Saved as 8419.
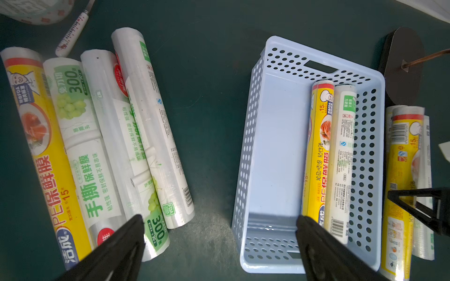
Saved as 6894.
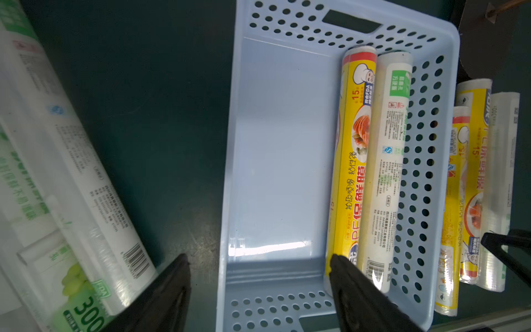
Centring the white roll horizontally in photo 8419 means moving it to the right.
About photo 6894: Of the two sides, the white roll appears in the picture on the right.
